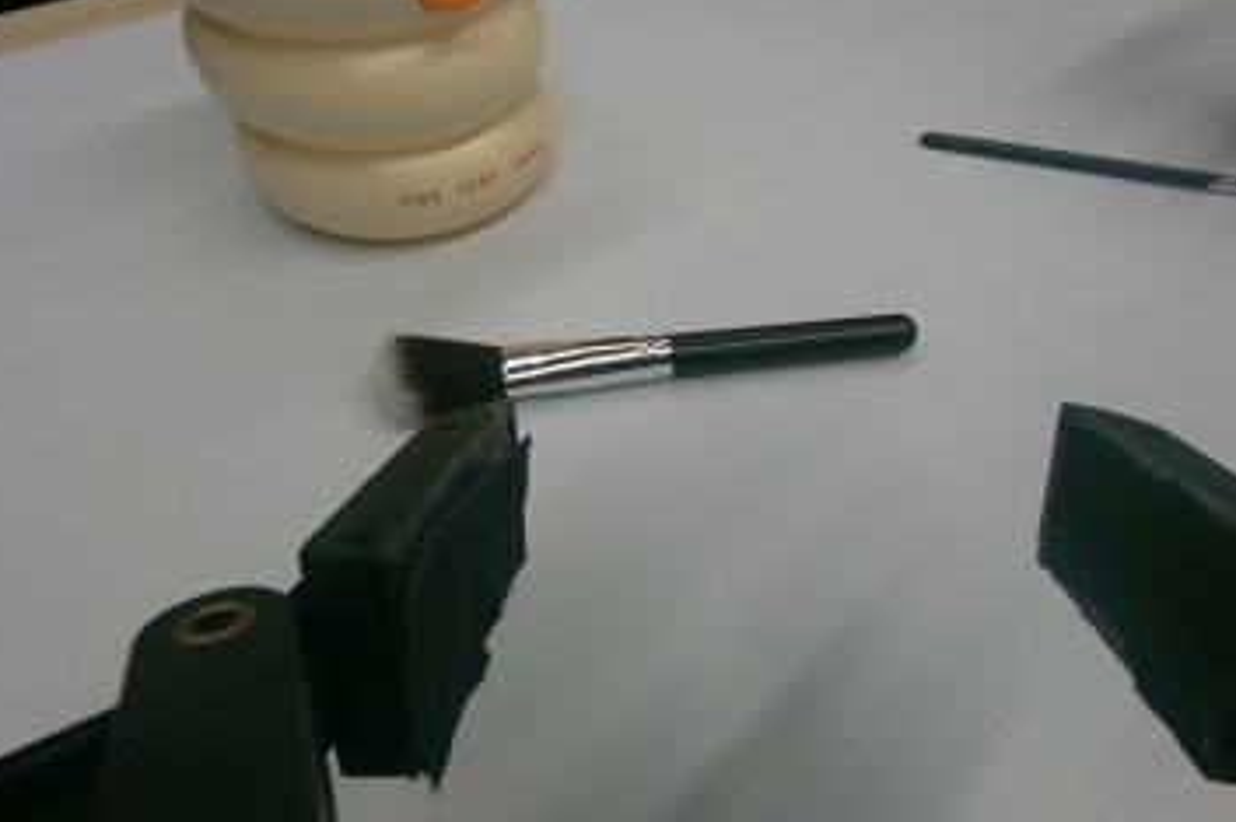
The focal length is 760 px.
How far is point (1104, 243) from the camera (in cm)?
27.6
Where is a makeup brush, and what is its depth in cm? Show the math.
Position in the image: (442, 376)
Endpoints: (380, 380), (862, 359)
Apparent span = sqrt((862 - 380)**2 + (380 - 359)**2) = 482 px
Actual span ~ 13.5 cm
Depth = focal length * actual span / apparent span = 760 * 13.5 / 482 = 21.3 cm
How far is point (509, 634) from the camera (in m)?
0.170
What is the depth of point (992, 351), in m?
0.237
